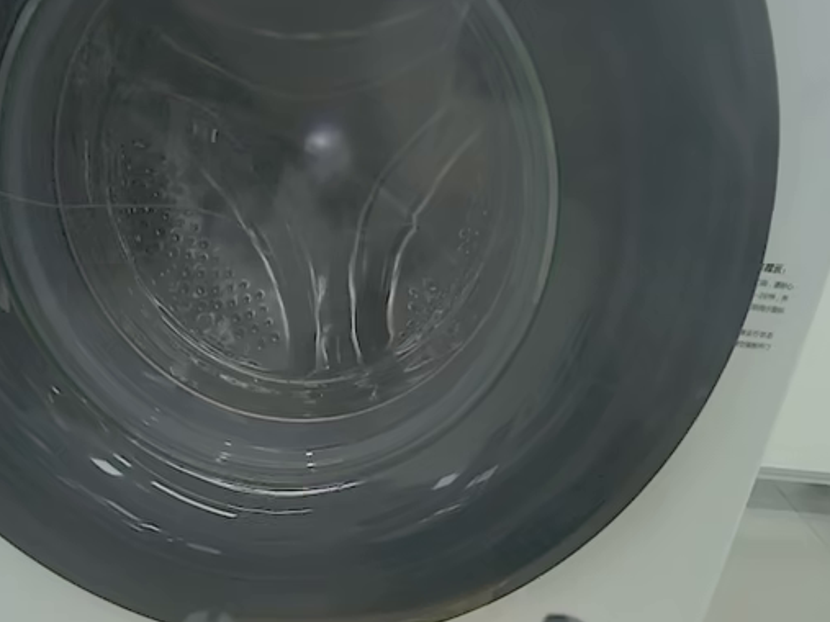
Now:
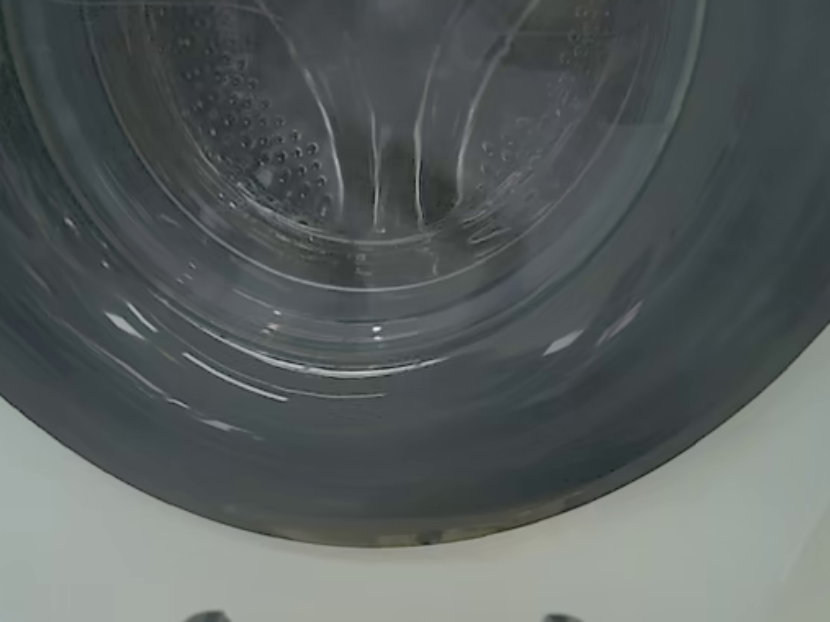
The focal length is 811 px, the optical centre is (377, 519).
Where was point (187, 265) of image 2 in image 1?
[153, 405]
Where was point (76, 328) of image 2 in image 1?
[59, 470]
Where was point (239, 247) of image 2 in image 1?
[198, 390]
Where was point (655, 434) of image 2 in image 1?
[558, 532]
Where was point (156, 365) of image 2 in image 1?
[127, 491]
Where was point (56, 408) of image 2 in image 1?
[38, 531]
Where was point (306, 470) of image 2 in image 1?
[261, 577]
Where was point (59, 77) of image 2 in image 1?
[44, 257]
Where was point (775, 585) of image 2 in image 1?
out of view
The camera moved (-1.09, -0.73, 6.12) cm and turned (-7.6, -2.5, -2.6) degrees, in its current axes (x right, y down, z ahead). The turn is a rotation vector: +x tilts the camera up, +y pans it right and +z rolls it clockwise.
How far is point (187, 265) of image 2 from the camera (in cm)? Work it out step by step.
In image 1: (153, 405)
Lens distortion: small
Corrected for the turn = (153, 405) rotated by (7.6, 2.5, 2.6) degrees = (193, 285)
Shift in y = 285 − 265 = 20 px
Pixels from centre = 285 − 519 = -234 px
Depth = (focal length × move down − pixels from centre × move ahead) / shift = (811 × (-0.73) − (-234) × 6.12) / 20 = (-592.03 − (-1432.08)) / 20 = 840.05 / 20 = 42.0 cm
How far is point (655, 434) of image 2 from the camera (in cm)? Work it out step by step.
In image 1: (558, 532)
Lens distortion: small
Corrected for the turn = (558, 532) rotated by (7.6, 2.5, 2.6) degrees = (598, 433)
Shift in x = 598 − 655 = -57 px
Pixels from centre = 598 − 377 = 221 px
Depth = (focal length × move right − pixels from centre × move ahead) / shift = (811 × (-1.09) − 221 × 6.12) / (-57) = (-883.99 − 1352.52) / (-57) = -2236.51 / (-57) = 39.2 cm
